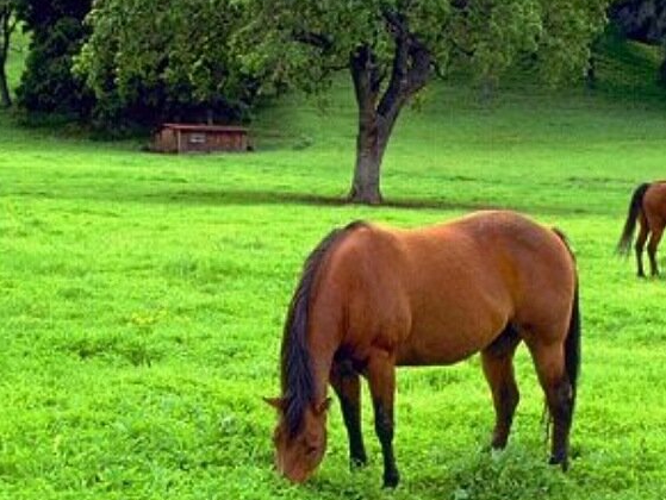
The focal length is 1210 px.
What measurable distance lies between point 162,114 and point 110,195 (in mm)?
21447

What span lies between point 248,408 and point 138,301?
15.3ft

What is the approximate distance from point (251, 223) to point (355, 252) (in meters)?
13.2

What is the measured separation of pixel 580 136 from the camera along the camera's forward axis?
5070 centimetres

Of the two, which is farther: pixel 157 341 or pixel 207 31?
pixel 207 31

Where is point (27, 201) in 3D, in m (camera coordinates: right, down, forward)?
(-5.87, -0.93, 22.93)

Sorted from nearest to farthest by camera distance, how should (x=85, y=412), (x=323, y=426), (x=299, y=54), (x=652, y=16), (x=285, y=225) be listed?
(x=323, y=426) < (x=85, y=412) < (x=285, y=225) < (x=299, y=54) < (x=652, y=16)

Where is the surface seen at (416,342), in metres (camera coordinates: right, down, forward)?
(0.56, 0.62, 8.12)

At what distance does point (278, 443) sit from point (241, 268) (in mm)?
8461

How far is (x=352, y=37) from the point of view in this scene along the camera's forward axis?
81.6 ft

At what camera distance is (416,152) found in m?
45.3

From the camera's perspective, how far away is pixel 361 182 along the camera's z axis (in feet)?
92.2

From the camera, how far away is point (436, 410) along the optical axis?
31.8 feet

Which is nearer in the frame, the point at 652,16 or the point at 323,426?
the point at 323,426

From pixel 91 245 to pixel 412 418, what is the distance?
9.28 meters

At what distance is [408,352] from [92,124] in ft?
132

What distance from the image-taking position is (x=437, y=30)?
2554 centimetres

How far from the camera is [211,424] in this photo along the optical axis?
28.6 ft

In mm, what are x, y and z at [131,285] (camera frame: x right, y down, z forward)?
(-2457, 430, 14611)

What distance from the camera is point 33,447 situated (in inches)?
319

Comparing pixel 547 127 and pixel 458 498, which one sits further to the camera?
pixel 547 127

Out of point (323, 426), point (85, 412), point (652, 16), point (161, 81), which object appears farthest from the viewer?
point (652, 16)

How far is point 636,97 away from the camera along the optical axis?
61294 mm
